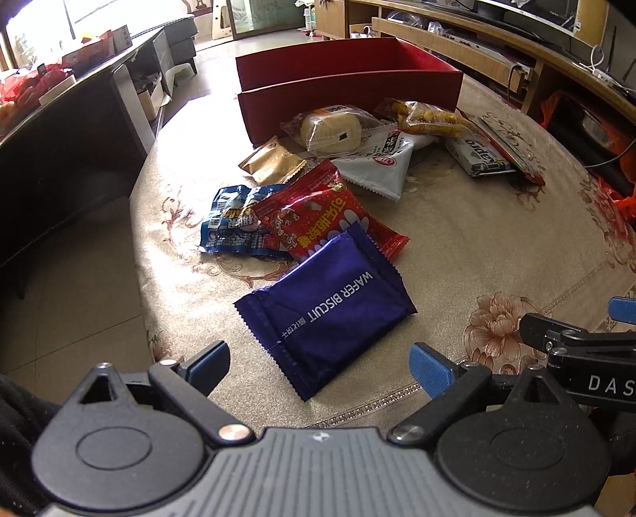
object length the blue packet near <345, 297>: 0.098 metres.
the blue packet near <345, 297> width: 0.068 metres.
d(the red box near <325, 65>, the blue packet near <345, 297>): 0.402 metres.
